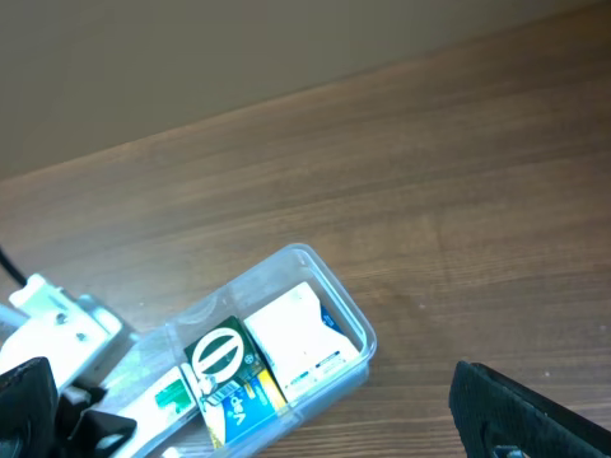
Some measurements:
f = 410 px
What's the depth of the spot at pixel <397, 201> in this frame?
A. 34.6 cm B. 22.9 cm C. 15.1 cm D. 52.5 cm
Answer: D
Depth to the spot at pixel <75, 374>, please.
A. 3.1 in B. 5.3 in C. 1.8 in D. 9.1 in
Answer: D
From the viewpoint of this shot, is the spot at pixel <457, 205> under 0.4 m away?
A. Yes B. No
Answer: B
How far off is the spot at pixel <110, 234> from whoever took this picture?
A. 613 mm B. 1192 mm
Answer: A
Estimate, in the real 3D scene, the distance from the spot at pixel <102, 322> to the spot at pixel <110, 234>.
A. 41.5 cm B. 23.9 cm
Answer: A
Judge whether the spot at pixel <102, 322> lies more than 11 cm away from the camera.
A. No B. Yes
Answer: B
